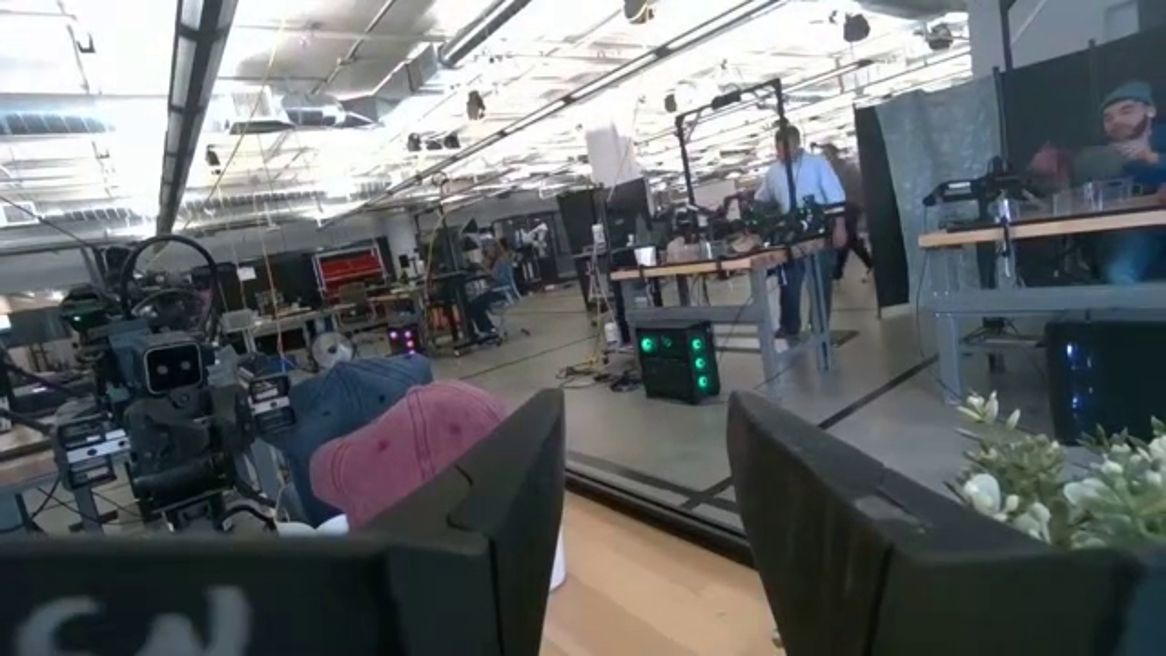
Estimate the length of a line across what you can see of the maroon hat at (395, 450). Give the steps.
True span ≈ 17.1 cm
Edges: (322, 498), (486, 393)
Span in the image = √((486 − 322)² + (498 − 393)²) = 195 px
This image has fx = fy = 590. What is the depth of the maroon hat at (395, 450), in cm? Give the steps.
Depth = focal length × true span / span in the image = 590 × 17.1 / 195 = 51.7 cm
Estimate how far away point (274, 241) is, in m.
4.704
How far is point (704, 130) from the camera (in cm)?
414.5
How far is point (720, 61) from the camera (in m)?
4.600
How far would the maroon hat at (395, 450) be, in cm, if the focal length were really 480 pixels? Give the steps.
Depth = focal length × true span / span in the image = 480 × 17.1 / 195 = 42.1 cm
